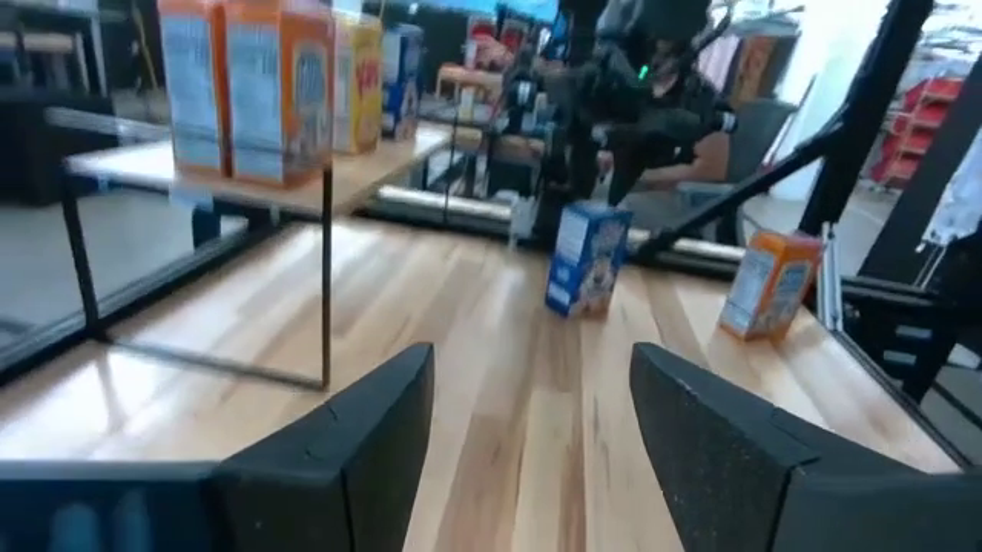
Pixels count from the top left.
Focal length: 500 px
So how long's the orange box near (775, 275) (cm)? Tell me briefly. -> 12.1 centimeters end to end.
Can I get the width of the blue box near (594, 223) (cm)? Tell me briefly. -> Something like 7.9 centimeters.
The blue box near (594, 223) — depth (cm)? Tell me briefly. -> Roughly 51.8 centimeters from the viewpoint.
Tell me the actual length of the blue box near (594, 223). Measure in cm. Answer in a sentence. -> It comes to about 13.0 centimeters.
Ignore everything else; how wide is the orange box near (775, 275) (cm)? Tell me briefly. -> Something like 7.9 centimeters.
Find the distance between the yellow box near (359, 28) and the camera. Measure in cm. Tell me briefly. -> About 44.3 centimeters from the camera.
